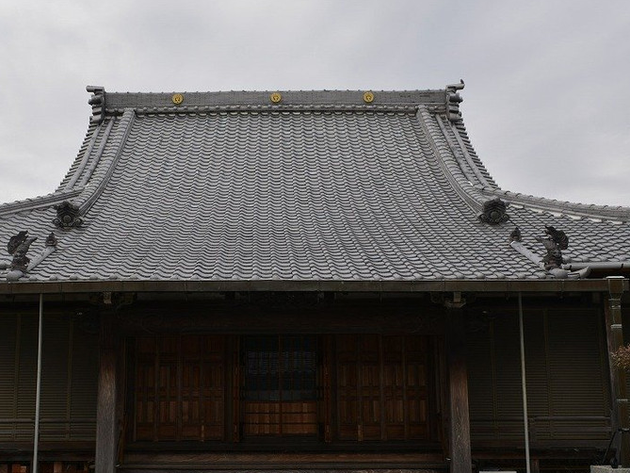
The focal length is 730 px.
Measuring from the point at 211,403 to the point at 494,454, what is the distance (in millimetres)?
4394

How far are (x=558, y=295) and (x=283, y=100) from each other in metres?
8.30

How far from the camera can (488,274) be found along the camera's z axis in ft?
30.9

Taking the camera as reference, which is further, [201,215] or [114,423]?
[201,215]

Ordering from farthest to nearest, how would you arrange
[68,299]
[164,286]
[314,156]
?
1. [314,156]
2. [68,299]
3. [164,286]

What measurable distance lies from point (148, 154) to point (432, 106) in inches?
261

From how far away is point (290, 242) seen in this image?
11.0 metres

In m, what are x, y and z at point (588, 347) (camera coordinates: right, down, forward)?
(4.20, 1.71, 11.82)

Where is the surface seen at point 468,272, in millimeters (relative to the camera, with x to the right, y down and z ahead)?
(1930, 458, 9530)

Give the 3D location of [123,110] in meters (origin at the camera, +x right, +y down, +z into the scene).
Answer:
(-4.48, -2.95, 16.82)

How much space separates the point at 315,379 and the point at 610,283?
4.87 m

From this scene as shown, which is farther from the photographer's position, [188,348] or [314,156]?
[314,156]

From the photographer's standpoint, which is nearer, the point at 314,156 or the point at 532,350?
the point at 532,350

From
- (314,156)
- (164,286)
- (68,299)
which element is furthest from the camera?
(314,156)

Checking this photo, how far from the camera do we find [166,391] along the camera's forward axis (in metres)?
11.5

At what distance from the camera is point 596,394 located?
38.4 ft

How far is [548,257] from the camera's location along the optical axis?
9.68 meters

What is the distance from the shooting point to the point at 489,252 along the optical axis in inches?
418

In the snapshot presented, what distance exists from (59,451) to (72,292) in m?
3.31

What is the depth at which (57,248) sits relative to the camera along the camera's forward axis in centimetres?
1079

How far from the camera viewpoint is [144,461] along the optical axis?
10411 millimetres

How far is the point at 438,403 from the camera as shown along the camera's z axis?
1176cm

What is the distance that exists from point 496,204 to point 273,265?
13.9 ft
